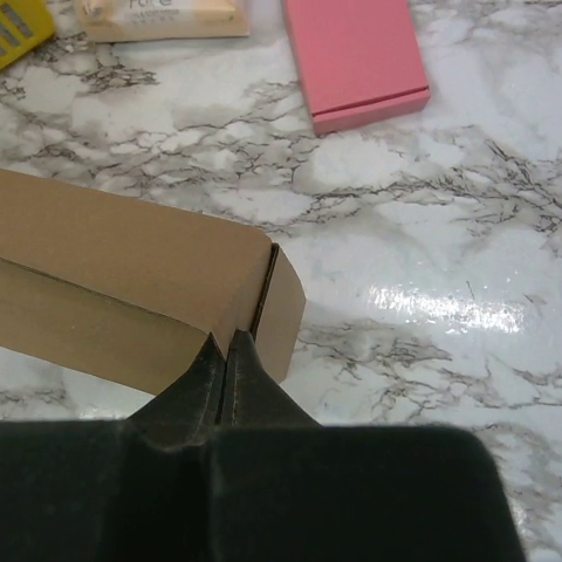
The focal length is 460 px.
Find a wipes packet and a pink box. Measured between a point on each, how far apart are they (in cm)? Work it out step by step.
Wipes packet: pixel (109, 20), depth ≈ 34.3 cm
Pink box: pixel (356, 52), depth ≈ 32.0 cm
Offset in the image plane ≈ 18.4 cm
Depth offset = 34.3 − 32.0 = 2.3 cm
Distance = √(offset in the image plane² + depth offset²) = √(18.4² + 2.3²) = 18.5 cm
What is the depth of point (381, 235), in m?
0.328
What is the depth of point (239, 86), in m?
0.361
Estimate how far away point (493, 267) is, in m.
0.312
